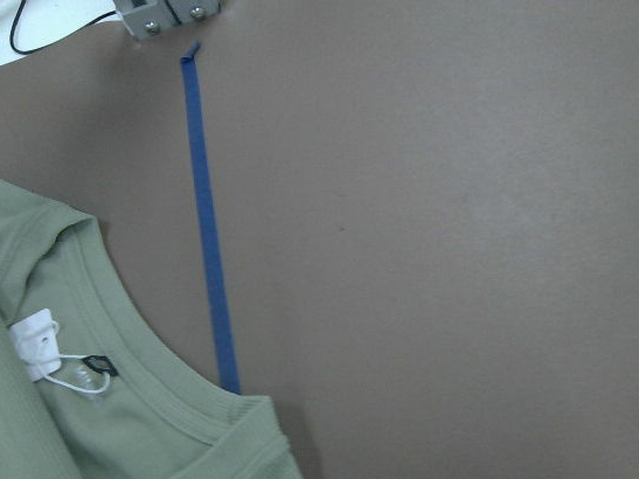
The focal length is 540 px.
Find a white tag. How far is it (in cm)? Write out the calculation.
Pixel: (34, 333)
Opposite edges: (18, 355), (55, 337)
Apparent size = √((55 - 18)² + (355 - 337)²) = 41 px
Physical size ≈ 2.3 cm
Depth = focal length × physical size / apparent size = 540 × 2.3 / 41 = 30.3 cm
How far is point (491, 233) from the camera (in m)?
0.275
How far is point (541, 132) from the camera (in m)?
0.292
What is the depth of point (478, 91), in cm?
31.1
